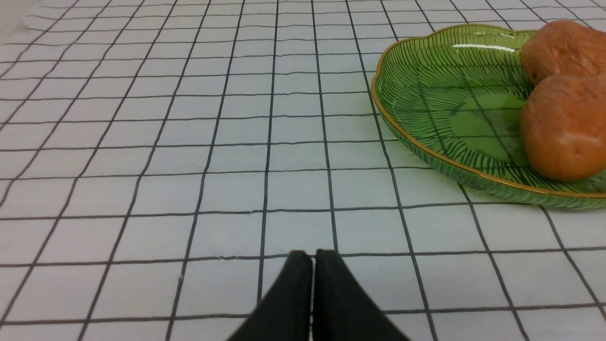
distance camera the surface at column 486, row 210
roughly 30.4cm
distance camera the surface at column 112, row 289
roughly 25.6cm
distance camera the surface at column 549, row 44
roughly 36.8cm
distance camera the surface at column 375, row 131
roughly 37.2cm
distance camera the surface at column 384, row 230
roughly 29.1cm
distance camera the surface at column 470, row 42
roughly 42.5cm
What is the distance between the surface at column 384, row 230 and the surface at column 35, row 91, measured point to point?
roughly 36.4cm
Can you estimate how far the surface at column 470, row 42 is from the surface at column 375, row 131?
roughly 14.7cm
